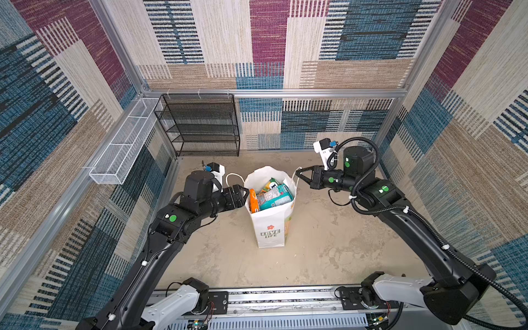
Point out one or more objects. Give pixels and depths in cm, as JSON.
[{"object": "black wire shelf rack", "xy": [196, 124], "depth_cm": 112.4}]
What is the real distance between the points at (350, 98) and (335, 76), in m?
0.166
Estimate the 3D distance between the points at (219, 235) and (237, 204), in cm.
37.9
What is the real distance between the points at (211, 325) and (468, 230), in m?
0.920
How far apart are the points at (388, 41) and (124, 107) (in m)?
1.099
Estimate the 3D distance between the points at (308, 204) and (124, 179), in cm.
75.6
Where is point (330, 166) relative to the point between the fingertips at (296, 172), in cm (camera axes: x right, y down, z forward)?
8.5, -1.8, -8.2
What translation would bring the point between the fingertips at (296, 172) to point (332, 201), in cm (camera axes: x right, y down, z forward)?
9.6, 8.6, -6.6
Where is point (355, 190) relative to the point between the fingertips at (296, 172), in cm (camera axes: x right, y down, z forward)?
12.2, 4.5, -16.7
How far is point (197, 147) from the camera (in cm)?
124.1
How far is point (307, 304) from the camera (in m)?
0.750
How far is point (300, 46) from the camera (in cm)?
84.0
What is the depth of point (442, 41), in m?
0.793
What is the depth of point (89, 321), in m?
0.370
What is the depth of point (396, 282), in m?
0.578
